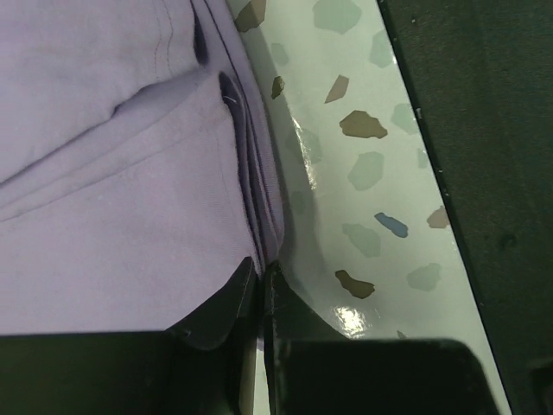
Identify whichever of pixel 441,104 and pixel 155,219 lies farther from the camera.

Pixel 155,219.

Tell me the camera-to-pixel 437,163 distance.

141 millimeters.

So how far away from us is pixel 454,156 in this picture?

138 millimeters.

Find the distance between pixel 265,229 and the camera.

156 millimeters.

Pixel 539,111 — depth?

126 millimeters.

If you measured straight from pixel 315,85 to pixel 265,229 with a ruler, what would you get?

69 millimeters.

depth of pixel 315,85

152 millimeters.

